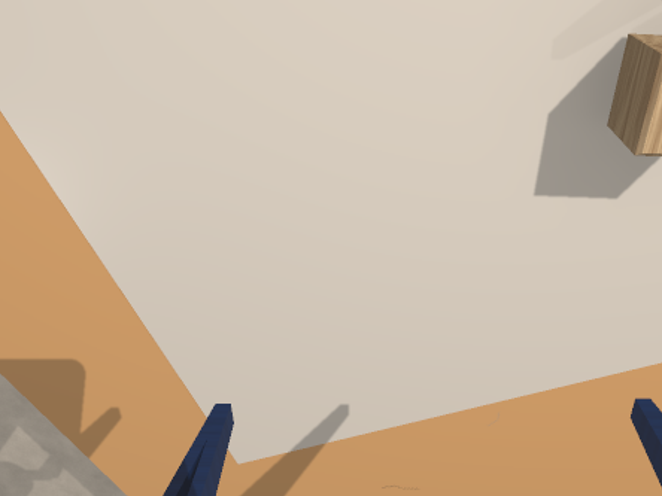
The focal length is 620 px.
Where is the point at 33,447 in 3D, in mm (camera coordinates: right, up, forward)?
(-645, -437, 1410)

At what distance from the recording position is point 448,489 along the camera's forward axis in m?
0.25

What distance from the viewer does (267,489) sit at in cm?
25.7

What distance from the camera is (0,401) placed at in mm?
1344

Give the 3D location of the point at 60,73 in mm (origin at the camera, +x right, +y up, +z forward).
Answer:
(-73, 47, 174)

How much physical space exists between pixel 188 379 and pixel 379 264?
0.09 metres

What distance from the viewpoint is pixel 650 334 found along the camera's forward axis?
0.667 feet

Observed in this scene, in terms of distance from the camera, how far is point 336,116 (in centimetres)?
17.4

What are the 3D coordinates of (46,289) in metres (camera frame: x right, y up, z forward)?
(-0.093, -0.014, 0.213)

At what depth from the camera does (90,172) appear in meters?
0.19

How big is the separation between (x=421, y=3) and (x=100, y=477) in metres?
1.52

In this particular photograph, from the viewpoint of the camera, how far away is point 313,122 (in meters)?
0.17

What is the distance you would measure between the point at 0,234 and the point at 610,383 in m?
0.21

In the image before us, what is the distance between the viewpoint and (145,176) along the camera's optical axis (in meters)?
0.19

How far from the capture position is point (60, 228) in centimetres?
20.0

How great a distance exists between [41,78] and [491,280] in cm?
14.4
